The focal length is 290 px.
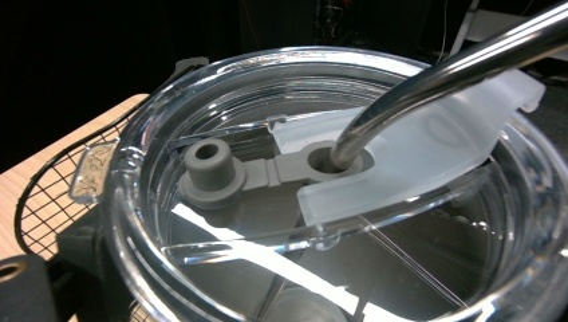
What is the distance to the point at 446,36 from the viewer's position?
5.137ft

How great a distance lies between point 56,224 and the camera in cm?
35.1

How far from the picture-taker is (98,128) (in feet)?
1.574

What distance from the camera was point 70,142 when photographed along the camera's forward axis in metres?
0.452

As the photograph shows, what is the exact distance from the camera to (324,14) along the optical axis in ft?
5.523

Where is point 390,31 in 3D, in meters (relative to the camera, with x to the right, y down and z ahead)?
(0.593, -0.715, 1.606)

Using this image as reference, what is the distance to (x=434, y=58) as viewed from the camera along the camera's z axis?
1.678 metres

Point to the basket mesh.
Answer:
[59,195]

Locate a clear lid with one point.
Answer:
(322, 201)

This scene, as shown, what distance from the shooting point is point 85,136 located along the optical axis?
464 millimetres

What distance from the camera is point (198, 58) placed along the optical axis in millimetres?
1550

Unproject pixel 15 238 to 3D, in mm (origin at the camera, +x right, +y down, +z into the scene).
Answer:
(-308, 89, 332)

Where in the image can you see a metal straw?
[434,74]
